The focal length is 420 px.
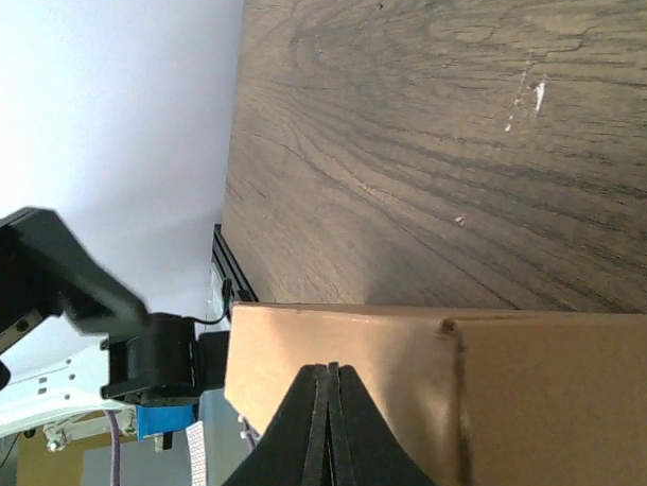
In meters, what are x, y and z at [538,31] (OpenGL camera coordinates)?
(0.086, 0.084, -0.163)

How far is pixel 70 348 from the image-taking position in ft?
2.29

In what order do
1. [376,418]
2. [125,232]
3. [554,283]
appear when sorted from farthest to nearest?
[125,232] → [554,283] → [376,418]

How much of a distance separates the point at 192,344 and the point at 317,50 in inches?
12.19

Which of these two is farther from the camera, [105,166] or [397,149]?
[105,166]

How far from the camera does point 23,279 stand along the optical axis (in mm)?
201

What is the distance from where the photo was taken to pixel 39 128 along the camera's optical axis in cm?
55.6

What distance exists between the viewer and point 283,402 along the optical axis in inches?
2.91

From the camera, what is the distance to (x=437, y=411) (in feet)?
0.27

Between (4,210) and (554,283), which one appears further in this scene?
(4,210)

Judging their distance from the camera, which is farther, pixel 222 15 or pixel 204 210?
pixel 204 210

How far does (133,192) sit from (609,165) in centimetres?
63.7

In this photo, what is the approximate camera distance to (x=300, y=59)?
37.8 cm

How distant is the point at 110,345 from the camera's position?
1.308 feet

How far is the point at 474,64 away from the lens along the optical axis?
0.631 feet

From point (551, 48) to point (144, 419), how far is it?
1.04 m

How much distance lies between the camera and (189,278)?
0.73 metres

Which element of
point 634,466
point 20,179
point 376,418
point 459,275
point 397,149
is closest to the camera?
point 376,418

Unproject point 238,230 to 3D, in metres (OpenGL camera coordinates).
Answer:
(-0.118, 0.017, -0.574)

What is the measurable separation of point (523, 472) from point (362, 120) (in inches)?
9.50

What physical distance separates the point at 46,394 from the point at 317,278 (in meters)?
0.28

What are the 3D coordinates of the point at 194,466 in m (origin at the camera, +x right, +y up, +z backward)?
(-0.265, -0.459, -0.846)

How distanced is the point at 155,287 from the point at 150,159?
0.22 m
